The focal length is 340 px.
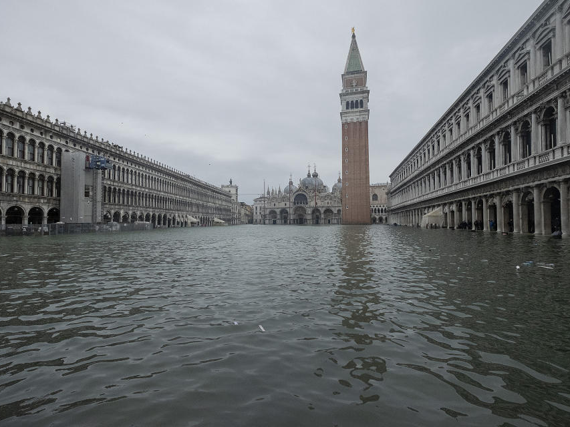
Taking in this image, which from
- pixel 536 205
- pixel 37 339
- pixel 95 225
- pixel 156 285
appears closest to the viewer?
pixel 37 339

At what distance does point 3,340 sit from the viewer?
4.55 meters

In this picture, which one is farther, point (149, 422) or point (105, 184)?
point (105, 184)

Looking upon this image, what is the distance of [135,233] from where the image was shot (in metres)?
40.7

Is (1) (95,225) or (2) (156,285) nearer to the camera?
(2) (156,285)

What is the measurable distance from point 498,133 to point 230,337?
30623 mm

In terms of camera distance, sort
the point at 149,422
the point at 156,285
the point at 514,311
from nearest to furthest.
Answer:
the point at 149,422 → the point at 514,311 → the point at 156,285

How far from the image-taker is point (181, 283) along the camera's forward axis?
27.2ft

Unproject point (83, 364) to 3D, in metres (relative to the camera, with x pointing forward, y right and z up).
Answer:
(3.80, -2.27, -1.71)

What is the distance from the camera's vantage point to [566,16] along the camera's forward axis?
65.3ft

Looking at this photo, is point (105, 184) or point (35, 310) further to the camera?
point (105, 184)

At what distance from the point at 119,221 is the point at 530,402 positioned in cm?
6335

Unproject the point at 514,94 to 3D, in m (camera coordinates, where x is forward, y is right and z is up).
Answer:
(24.96, 16.98, 8.80)

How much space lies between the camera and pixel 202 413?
9.25ft

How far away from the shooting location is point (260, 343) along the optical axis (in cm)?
439

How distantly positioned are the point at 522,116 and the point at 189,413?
1142 inches

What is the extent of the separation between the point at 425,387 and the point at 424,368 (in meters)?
0.40

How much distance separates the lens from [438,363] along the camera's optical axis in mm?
3733

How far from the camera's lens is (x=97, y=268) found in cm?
1075

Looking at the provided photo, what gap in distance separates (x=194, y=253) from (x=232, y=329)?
11.5 meters

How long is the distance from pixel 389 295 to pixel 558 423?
419cm

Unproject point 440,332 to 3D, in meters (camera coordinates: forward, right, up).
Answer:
(4.71, 2.17, -1.66)

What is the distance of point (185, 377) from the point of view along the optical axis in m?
3.47
